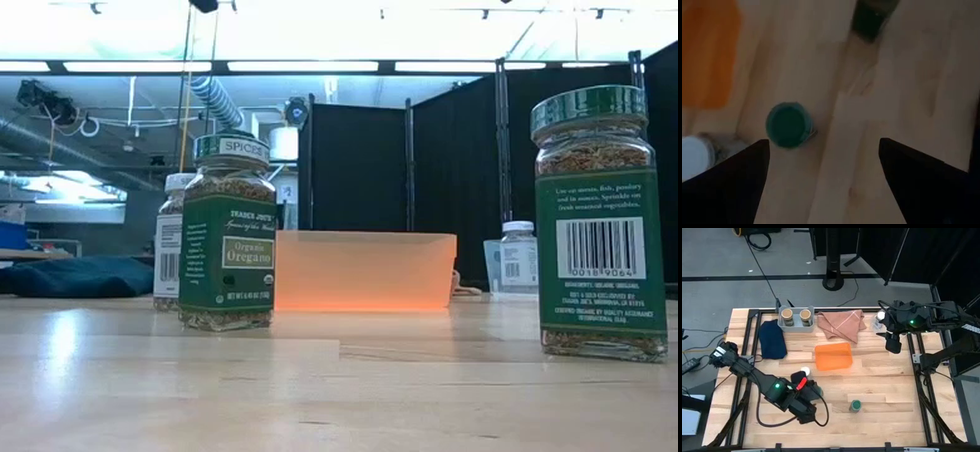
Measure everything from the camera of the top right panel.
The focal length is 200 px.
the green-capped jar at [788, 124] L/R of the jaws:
left
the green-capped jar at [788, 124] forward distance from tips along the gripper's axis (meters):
0.082
